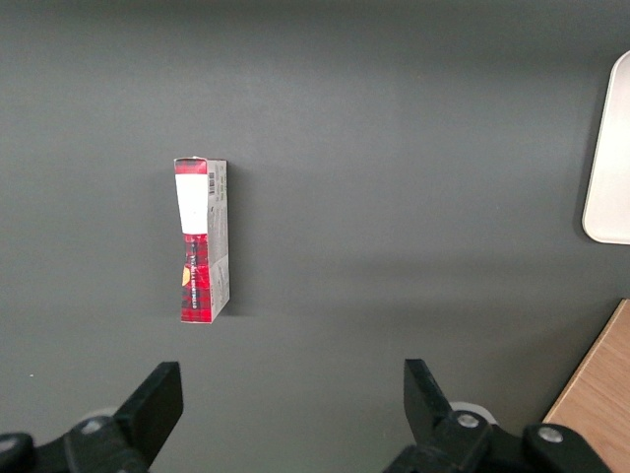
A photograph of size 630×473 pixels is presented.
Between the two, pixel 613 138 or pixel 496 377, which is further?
pixel 496 377

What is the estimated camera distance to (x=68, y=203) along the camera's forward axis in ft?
1.774

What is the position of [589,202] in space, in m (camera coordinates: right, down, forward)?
(0.382, -0.055, 0.535)

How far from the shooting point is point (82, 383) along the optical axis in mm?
599

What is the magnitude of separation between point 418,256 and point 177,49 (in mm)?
435

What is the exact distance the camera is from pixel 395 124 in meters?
0.520

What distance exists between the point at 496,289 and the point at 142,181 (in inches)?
21.11

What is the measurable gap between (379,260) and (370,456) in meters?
0.334

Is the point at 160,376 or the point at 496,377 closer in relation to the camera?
the point at 160,376

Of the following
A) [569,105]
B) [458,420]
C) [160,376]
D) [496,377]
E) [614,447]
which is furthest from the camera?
[496,377]

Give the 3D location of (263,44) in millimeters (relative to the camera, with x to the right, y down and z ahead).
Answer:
(-72, -259, 501)

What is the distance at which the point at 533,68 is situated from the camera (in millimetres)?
504

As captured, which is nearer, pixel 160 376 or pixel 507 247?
pixel 160 376

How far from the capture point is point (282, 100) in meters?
0.514

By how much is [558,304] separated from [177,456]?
25.63 inches

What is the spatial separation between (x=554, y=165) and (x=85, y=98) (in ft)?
2.136

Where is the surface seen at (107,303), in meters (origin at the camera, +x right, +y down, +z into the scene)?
(-0.316, 0.092, 0.571)

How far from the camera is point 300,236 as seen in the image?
1.816ft

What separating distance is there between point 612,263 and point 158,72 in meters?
0.698

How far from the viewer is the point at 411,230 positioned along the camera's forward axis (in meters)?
0.550

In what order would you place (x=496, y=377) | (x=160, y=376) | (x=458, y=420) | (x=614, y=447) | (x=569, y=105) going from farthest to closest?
(x=496, y=377) → (x=569, y=105) → (x=614, y=447) → (x=160, y=376) → (x=458, y=420)

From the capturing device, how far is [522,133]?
52.1 cm

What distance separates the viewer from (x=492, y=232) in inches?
21.62
